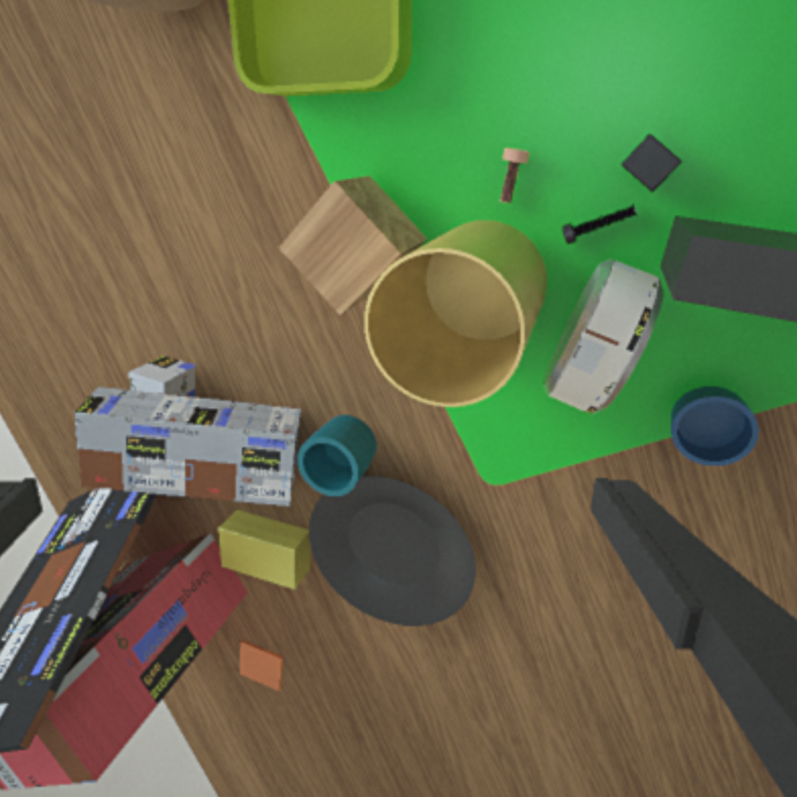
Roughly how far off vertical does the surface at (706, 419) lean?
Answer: 90°.
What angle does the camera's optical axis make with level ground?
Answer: 60°.
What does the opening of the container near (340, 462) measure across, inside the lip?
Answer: 0.041 metres.
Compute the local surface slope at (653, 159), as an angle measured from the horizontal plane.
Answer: 0°.
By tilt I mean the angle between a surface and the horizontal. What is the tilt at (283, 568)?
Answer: 3°.
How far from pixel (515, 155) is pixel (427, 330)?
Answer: 0.118 metres.
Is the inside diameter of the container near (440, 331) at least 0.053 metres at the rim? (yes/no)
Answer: Yes.
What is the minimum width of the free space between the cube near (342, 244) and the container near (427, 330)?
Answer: 0.007 metres.
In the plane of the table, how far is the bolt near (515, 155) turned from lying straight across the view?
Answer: 80°.
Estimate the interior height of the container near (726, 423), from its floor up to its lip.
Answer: 0.017 metres.
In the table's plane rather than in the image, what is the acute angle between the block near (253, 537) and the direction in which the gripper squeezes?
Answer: 2°.
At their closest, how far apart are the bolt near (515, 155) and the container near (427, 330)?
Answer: 0.014 metres.
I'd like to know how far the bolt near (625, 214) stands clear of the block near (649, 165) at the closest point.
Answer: 0.011 metres.
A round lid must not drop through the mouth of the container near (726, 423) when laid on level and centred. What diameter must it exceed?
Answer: 0.040 metres.
